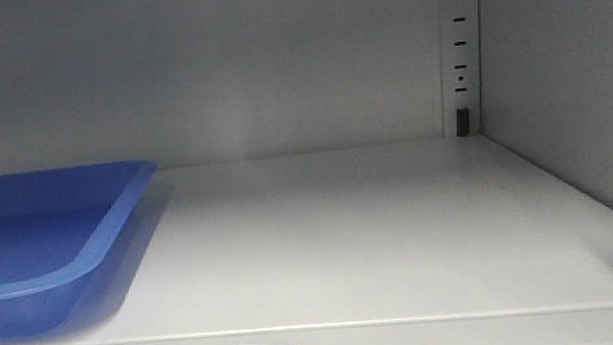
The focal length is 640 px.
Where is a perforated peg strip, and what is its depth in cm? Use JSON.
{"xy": [462, 30], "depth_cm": 56.1}
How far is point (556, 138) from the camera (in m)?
0.422
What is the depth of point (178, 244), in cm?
39.3
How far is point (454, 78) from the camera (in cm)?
57.3
